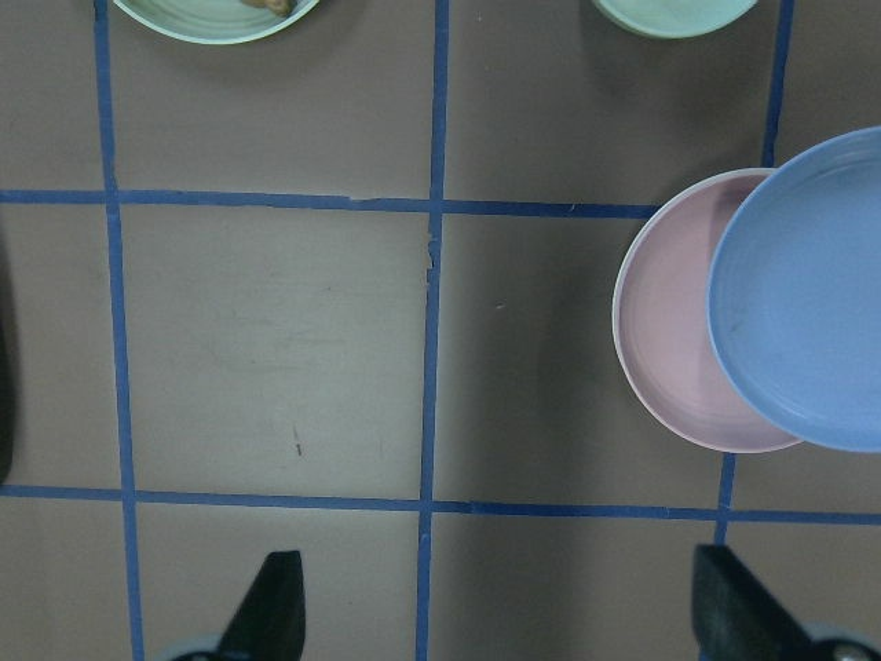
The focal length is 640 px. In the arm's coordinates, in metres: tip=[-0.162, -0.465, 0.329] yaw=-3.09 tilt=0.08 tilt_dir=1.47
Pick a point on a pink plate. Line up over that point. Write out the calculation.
Pink plate: at (675, 372)
Going straight down, the gripper lands at: (465, 328)
Gap right in the picture ≈ 0.161 m
Gap up in the picture ≈ -0.034 m
Picture right, in the arm's axes = (cos(yaw), sin(yaw)) = (cos(-3.09), sin(-3.09)) = (-0.999, -0.052)
Picture up, in the arm's axes = (-sin(yaw), cos(yaw)) = (0.052, -0.999)
Move = gap right * picture right + gap up * picture up = 0.161 * (-0.999, -0.052) + (-0.034) * (0.052, -0.999) = (-0.163, 0.026) m
Goal = tip + move = (-0.162, -0.465) + (-0.163, 0.026) = (-0.325, -0.439) m
Distance to move = sqrt((-0.163)^2 + 0.026^2) = 0.165 m
Lined up already (within 0.02 m)? 0.165 >= 0.02, so no
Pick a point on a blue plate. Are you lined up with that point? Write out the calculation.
Blue plate: at (793, 288)
Going straight down, the gripper lands at: (465, 328)
Gap right in the picture ≈ 0.241 m
Gap up in the picture ≈ 0.032 m
Picture right, in the arm's axes = (cos(yaw), sin(yaw)) = (cos(-3.09), sin(-3.09)) = (-0.999, -0.052)
Picture up, in the arm's axes = (-sin(yaw), cos(yaw)) = (0.052, -0.999)
Move = gap right * picture right + gap up * picture up = 0.241 * (-0.999, -0.052) + 0.032 * (0.052, -0.999) = (-0.239, -0.045) m
Goal = tip + move = (-0.162, -0.465) + (-0.239, -0.045) = (-0.401, -0.510) m
Distance to move = sqrt((-0.239)^2 + (-0.045)^2) = 0.243 m
Lined up (within 0.02 m)? 0.243 >= 0.02, so no
